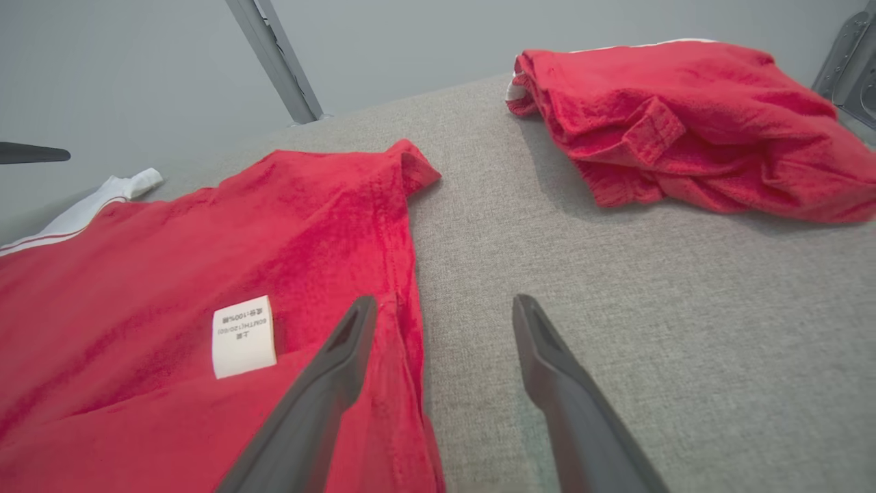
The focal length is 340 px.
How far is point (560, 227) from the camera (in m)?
0.169
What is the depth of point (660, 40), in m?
0.557
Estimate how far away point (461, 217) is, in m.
0.186
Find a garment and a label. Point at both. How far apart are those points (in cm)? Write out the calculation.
Garment: pixel (123, 420), depth ≈ 14.0 cm
Label: pixel (244, 353), depth ≈ 13.9 cm
Gap across the image ≈ 6.3 cm
Depth gap = 14.0 − 13.9 = 0.1 cm
Straight-line distance = √(gap across the image² + depth gap²) = √(6.3² + 0.1²) = 6.3 cm
